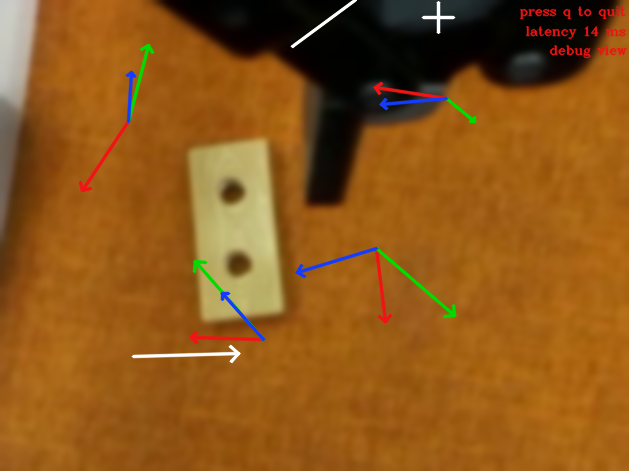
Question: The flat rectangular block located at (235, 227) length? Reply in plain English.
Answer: That's around 9.1 cm.

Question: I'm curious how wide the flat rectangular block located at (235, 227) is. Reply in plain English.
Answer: roughly 4.1 cm

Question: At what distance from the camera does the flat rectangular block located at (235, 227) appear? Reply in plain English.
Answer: Looks like 41.6 cm.

